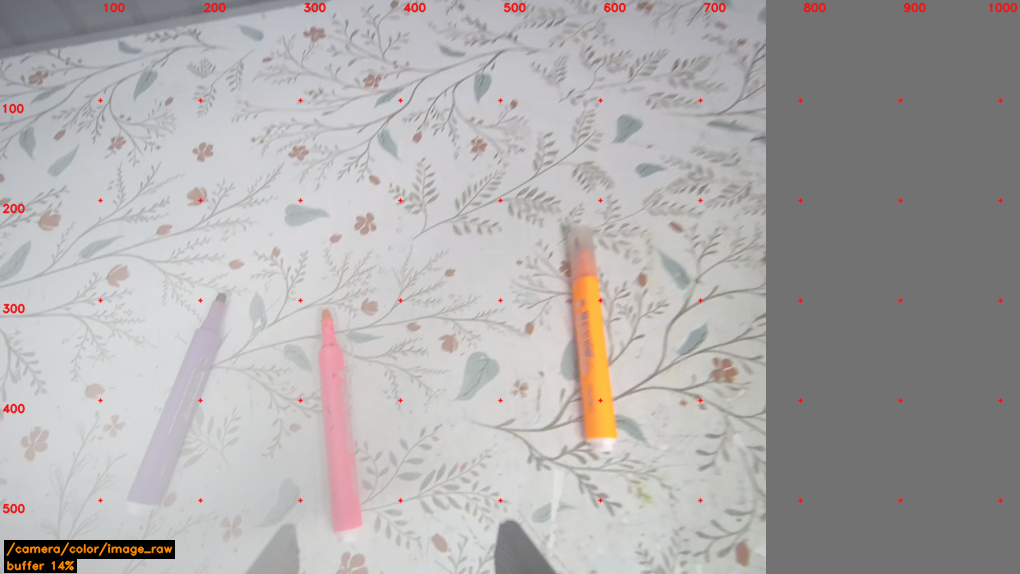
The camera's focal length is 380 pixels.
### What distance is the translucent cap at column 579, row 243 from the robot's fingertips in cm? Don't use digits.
Twenty-two centimetres

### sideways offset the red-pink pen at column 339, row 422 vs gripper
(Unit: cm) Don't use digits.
Left three centimetres

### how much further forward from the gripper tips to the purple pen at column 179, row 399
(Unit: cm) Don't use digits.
Twelve centimetres

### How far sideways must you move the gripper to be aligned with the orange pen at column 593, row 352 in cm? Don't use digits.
Right twelve centimetres

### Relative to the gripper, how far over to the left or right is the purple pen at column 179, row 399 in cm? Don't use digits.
Left twelve centimetres

